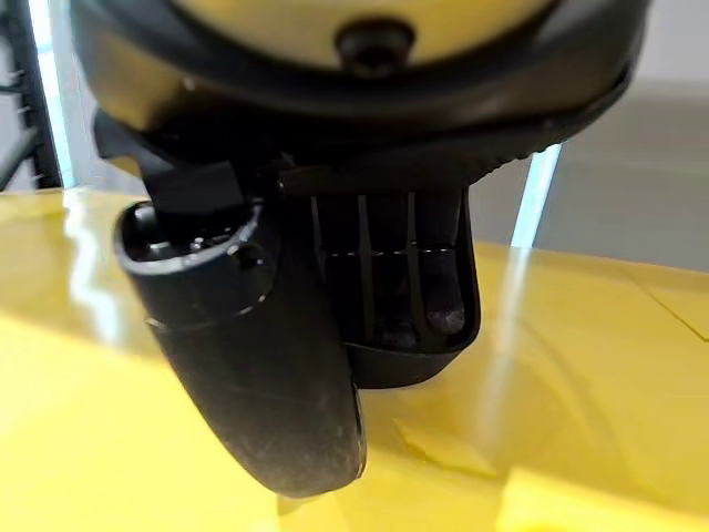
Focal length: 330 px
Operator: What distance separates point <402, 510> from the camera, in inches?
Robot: Approximately 4.1 in.
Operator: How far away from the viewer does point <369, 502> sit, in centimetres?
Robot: About 10.6 cm.
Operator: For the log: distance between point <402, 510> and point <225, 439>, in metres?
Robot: It comes to 0.066 m.
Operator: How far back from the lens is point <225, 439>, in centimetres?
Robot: Close to 7.1 cm.
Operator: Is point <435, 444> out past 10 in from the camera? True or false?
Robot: False
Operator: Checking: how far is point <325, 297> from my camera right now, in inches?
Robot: 2.9 in from the camera.
